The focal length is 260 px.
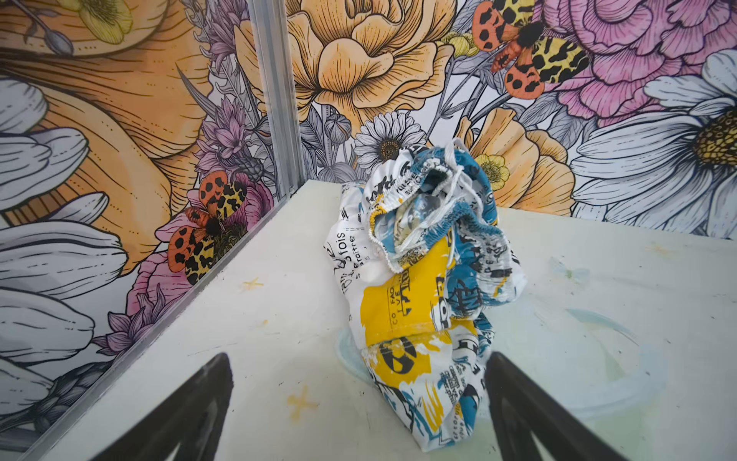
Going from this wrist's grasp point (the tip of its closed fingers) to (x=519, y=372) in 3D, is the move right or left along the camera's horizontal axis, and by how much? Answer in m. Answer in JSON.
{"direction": "right", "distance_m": 0.050}

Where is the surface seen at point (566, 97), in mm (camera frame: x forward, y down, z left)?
(350, -158, -280)

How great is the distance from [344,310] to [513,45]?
0.38 meters

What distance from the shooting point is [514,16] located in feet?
1.07

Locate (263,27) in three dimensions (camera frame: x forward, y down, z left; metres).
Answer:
(0.386, -0.272, 0.144)

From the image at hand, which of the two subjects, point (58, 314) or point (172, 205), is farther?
point (172, 205)

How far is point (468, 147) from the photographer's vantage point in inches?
16.48

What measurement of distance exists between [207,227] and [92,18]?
219 mm

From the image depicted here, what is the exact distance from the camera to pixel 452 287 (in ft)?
0.74

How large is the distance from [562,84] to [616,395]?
0.34m

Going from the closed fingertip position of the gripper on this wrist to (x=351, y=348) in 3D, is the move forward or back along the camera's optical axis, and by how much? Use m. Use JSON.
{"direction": "forward", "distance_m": 0.139}

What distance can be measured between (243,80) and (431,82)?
0.913ft

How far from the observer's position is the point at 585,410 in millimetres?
194

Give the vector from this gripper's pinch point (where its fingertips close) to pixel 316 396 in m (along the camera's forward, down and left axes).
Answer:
(0.107, 0.076, 0.033)

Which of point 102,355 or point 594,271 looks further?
point 594,271

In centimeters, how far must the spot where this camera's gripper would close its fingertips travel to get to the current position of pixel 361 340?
10.1

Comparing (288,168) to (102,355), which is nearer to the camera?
(102,355)

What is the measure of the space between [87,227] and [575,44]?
56.0 cm

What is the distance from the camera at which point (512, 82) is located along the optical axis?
1.176ft

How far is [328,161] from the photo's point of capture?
1.663 feet

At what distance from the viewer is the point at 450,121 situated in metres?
0.41

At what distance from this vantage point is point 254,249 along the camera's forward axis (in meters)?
0.34

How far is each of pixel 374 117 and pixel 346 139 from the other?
0.07 metres

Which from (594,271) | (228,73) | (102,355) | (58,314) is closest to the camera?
(58,314)

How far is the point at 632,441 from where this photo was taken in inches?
7.06

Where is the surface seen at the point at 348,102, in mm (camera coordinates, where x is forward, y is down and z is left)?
(439, -190, 19)

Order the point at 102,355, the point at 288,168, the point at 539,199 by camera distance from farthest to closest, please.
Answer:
the point at 288,168 → the point at 539,199 → the point at 102,355
